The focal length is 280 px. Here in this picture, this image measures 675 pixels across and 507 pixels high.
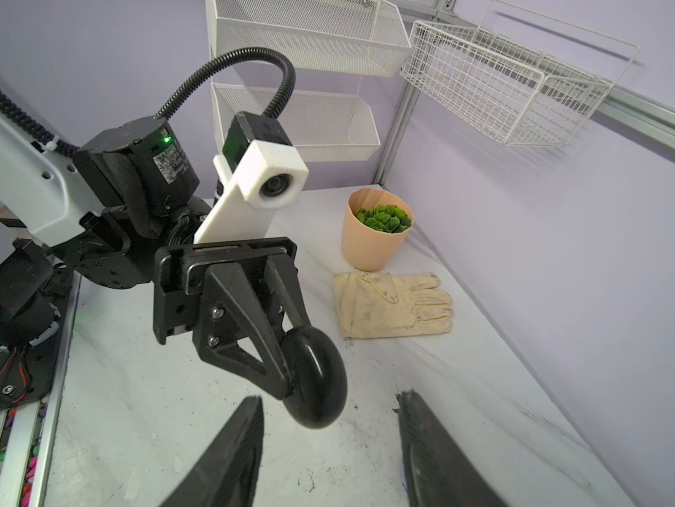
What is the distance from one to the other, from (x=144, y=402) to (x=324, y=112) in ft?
1.969

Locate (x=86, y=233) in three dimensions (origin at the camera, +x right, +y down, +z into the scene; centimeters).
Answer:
(-19.9, -1.5, 21.7)

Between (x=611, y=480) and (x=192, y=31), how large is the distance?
37.40 inches

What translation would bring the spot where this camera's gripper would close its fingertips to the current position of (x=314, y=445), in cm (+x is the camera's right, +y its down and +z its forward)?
(-2.7, 19.2, 29.1)

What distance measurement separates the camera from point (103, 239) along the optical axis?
8.79 inches

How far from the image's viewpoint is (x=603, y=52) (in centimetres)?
40.7

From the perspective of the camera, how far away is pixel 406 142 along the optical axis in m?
0.792

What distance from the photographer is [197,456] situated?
0.349 metres

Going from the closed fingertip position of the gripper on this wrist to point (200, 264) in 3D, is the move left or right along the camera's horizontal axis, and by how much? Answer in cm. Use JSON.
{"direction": "left", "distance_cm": 7.9}

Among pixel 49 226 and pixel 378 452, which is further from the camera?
pixel 378 452

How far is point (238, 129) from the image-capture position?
0.159 m

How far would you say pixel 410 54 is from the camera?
1.623 feet

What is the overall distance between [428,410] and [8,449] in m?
0.488

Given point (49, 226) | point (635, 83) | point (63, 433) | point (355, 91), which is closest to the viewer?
point (49, 226)

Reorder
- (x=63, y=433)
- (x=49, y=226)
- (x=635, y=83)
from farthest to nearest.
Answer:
(x=635, y=83)
(x=63, y=433)
(x=49, y=226)

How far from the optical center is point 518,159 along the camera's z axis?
1.766 ft

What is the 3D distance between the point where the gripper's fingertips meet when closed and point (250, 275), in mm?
120

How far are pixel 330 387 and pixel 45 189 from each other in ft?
0.811

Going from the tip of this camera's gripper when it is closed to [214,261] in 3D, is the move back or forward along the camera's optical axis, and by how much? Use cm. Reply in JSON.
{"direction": "forward", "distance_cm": 7.9}

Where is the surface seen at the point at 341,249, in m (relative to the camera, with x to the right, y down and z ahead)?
(0.008, -0.008, 0.643)

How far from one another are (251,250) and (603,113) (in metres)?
0.535

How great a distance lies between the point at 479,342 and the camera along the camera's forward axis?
1.845ft

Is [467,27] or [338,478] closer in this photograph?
[338,478]

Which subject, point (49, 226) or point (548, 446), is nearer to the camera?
point (49, 226)

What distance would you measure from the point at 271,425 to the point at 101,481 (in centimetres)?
18.9

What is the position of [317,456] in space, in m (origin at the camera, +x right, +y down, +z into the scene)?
(-0.028, 0.249, 0.379)

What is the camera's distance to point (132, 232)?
232 mm
